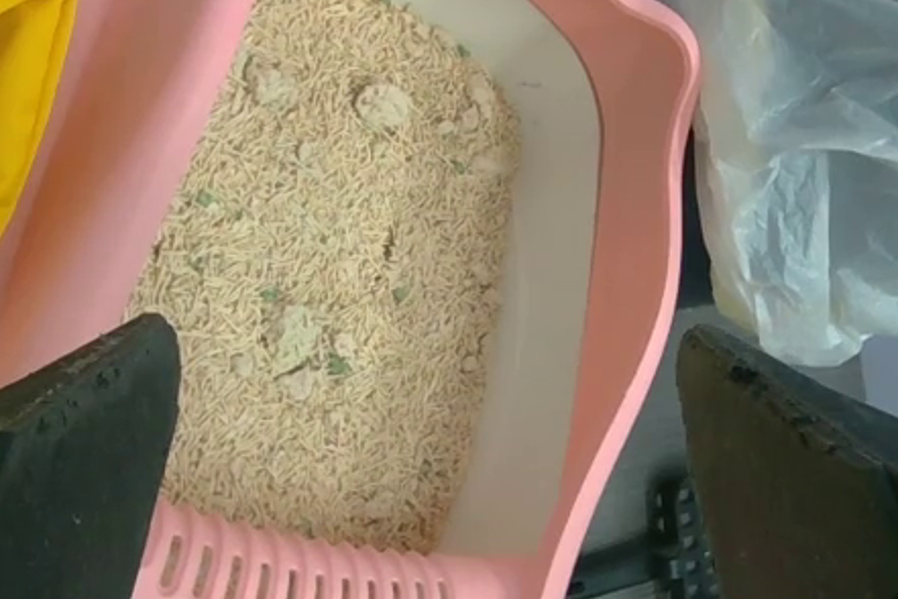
Compared with the jaws, the litter box at (x=638, y=139) is off to the right.
From where the picture was taken, the litter box at (x=638, y=139) is about 17 inches away.
